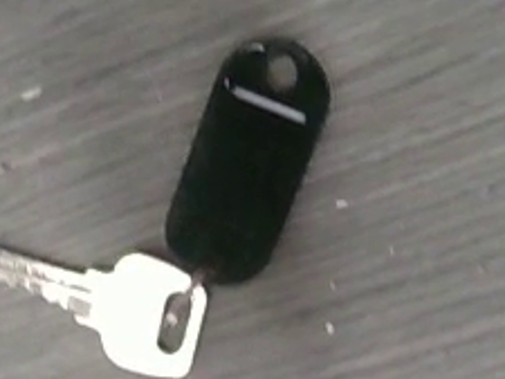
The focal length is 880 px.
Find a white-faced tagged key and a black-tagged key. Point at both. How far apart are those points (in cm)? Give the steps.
White-faced tagged key: at (142, 303), depth ≈ 18.0 cm
Black-tagged key: at (268, 108), depth ≈ 16.2 cm
Difference in the image plane ≈ 4.3 cm
Depth difference = 18.0 − 16.2 = 1.8 cm
Distance = √(difference in the image plane² + depth difference²) = √(4.3² + 1.8²) = 4.7 cm
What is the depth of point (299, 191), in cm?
16.8
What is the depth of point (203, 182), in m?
0.169
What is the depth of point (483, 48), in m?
0.153
